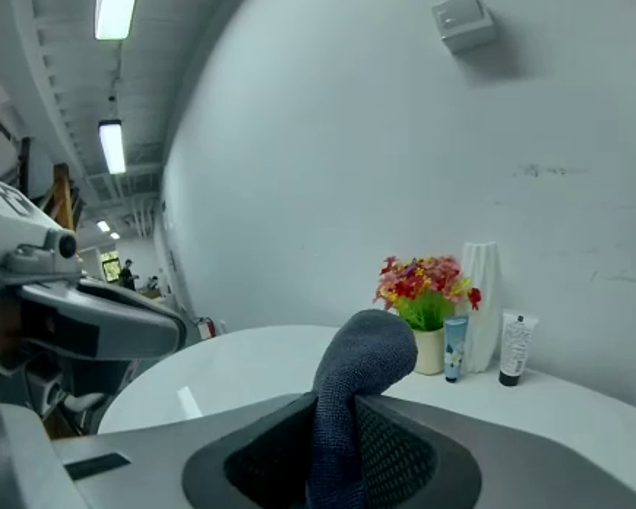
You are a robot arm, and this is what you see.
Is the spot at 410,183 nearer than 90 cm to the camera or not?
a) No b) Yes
b

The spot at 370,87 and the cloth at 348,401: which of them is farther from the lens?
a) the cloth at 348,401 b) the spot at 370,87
b

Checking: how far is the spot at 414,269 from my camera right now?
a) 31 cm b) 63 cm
a

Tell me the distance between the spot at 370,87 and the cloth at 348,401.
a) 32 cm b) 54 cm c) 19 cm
b

